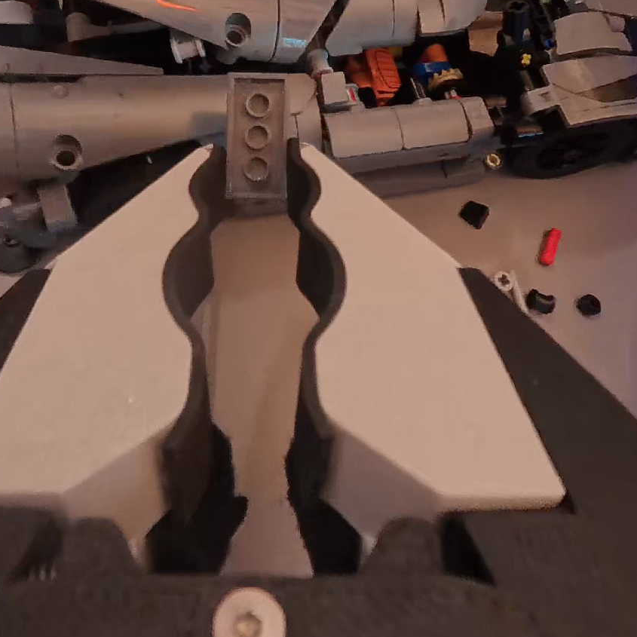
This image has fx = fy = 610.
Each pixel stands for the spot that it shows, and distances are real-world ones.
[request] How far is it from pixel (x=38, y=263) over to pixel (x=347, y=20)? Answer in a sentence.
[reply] They're about 0.13 meters apart.
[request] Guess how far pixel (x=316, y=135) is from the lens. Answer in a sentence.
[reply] It's about 0.18 meters away.
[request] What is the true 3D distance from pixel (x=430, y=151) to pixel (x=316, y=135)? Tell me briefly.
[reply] Around 0.04 meters.
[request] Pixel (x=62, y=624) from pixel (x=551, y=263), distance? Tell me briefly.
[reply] ~0.23 meters
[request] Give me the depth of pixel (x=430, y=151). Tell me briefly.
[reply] Around 0.19 meters.
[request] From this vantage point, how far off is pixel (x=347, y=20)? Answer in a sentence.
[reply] Pixel (x=347, y=20) sits about 0.17 meters away.
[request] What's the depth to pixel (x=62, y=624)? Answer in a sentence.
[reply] Pixel (x=62, y=624) sits about 0.05 meters away.
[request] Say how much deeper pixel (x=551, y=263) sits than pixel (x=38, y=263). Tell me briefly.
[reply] Close to 0.05 meters.
